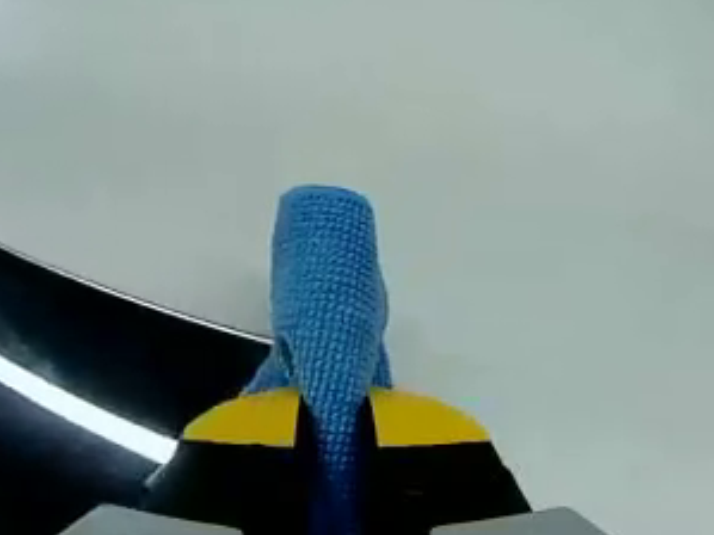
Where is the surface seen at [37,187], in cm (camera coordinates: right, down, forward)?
(-14.2, -3.0, 19.0)

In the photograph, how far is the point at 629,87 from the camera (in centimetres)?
27.2

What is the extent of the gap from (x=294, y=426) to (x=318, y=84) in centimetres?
20.0

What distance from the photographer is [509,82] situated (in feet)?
0.863

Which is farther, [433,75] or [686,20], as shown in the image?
[686,20]

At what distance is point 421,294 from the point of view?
17.4cm

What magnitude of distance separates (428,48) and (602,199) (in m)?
0.143

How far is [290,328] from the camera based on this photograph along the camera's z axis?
4.40 inches

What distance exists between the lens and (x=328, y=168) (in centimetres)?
21.0

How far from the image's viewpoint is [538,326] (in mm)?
168

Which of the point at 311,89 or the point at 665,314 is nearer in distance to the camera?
the point at 665,314

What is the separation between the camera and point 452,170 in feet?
0.702

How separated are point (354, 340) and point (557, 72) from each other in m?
0.244

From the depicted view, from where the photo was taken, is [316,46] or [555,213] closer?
[555,213]

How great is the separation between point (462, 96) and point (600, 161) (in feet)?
0.263

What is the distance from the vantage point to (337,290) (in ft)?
0.369

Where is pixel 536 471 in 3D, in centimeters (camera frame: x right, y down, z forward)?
(5.4, 6.3, 13.6)

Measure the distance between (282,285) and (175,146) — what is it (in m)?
0.127

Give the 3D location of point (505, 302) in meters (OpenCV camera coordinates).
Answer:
(0.052, 0.014, 0.174)

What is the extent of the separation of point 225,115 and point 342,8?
0.466ft

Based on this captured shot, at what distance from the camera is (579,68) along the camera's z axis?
280 millimetres

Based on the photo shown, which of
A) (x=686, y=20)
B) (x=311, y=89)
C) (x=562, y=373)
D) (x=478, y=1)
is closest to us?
(x=562, y=373)

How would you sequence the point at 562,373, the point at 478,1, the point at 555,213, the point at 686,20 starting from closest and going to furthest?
the point at 562,373 < the point at 555,213 < the point at 478,1 < the point at 686,20
